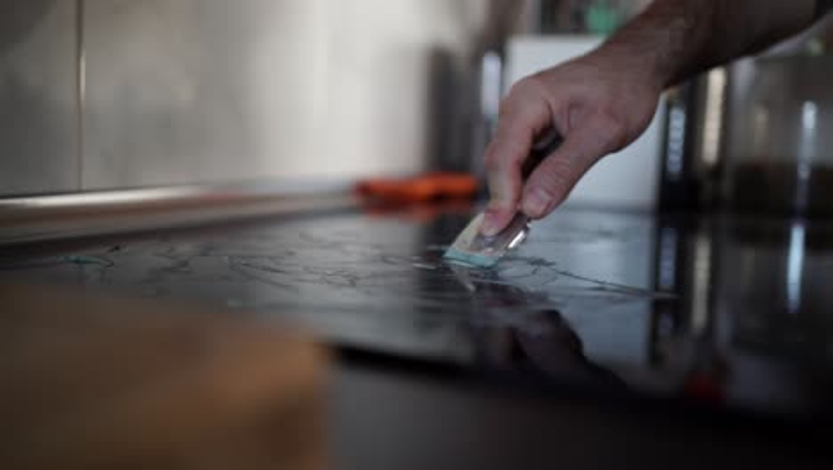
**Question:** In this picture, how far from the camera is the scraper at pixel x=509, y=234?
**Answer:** around 86.1cm

